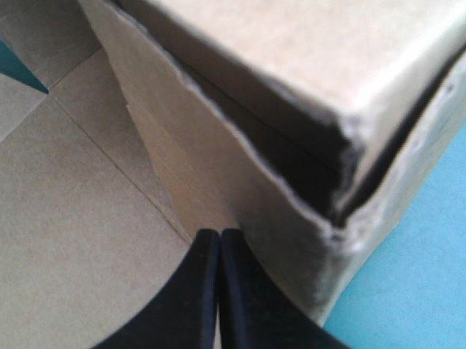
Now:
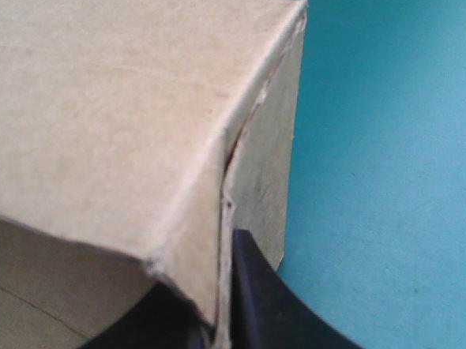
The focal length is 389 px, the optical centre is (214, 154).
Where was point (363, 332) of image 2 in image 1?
[428, 288]
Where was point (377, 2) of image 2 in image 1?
out of view
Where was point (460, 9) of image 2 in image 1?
out of view
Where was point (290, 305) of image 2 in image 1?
on the gripper
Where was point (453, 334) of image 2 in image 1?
out of view
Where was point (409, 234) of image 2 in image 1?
out of view
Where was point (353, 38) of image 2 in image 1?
out of view
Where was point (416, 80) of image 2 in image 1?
out of view
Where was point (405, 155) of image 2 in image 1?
out of view
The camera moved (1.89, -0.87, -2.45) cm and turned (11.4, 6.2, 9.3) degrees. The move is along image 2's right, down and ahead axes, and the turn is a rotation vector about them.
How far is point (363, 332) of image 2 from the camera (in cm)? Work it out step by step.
Match in image 1: (428, 288)
Lens distortion: small
Without the rotation = (428, 288) rotated by (-11.4, -6.2, -9.3) degrees = (416, 335)
Disparity in x = 416 - 363 = 53 px
Pixels from centre = 416 - 214 = 202 px
Depth = (focal length × move right - pixels from centre × move ahead) / disparity = (389 × 1.89 - 202 × (-2.45)) / 53 = (735.21 - (-494.9)) / 53 = 1230.11 / 53 = 23.2 cm
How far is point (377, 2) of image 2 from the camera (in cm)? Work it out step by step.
Match in image 1: out of view, so can't triangulate
Estimated depth ≈ 38.2 cm
